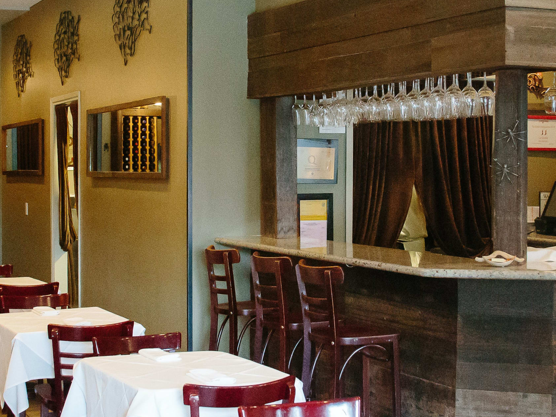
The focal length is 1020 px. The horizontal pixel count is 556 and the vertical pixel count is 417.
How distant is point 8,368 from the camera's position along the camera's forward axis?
523cm

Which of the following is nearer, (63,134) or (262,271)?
(262,271)

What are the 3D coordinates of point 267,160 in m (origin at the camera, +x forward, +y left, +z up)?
(7.37, 0.08, 0.35)

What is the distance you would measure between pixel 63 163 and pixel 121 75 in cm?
214

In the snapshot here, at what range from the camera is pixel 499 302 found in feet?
16.3

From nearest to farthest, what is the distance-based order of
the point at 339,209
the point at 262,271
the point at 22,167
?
the point at 262,271
the point at 339,209
the point at 22,167

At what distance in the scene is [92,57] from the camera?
924cm

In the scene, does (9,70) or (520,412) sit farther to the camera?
(9,70)

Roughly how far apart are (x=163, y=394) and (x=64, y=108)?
265 inches

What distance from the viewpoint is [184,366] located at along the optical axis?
4368 mm

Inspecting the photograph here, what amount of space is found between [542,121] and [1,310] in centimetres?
519

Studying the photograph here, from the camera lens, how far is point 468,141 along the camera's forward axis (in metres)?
8.40

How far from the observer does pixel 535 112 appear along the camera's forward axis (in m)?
9.04

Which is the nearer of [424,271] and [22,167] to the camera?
[424,271]

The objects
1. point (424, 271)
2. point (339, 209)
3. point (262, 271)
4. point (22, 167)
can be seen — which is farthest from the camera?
point (22, 167)

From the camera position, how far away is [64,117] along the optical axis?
10.2m

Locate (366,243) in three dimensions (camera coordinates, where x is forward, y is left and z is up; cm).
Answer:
(931, -80, -31)

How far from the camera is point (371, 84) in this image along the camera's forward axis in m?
6.07

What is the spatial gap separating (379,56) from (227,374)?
8.01ft

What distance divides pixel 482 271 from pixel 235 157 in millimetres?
2911

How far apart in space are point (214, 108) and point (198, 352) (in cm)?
304

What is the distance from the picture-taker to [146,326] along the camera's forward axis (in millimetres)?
8022

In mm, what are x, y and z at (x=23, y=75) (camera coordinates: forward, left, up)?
(11422, 2855, 1496)
